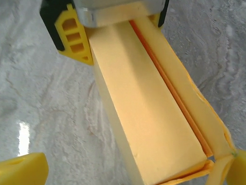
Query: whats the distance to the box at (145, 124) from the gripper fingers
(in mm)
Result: 24 mm.
